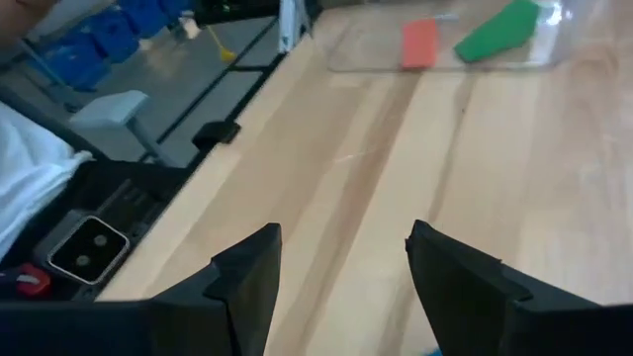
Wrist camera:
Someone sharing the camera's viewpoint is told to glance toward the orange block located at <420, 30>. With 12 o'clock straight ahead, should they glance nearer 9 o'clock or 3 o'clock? 3 o'clock.
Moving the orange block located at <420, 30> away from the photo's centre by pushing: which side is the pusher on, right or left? Left.
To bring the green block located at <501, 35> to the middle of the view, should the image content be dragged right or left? Left.
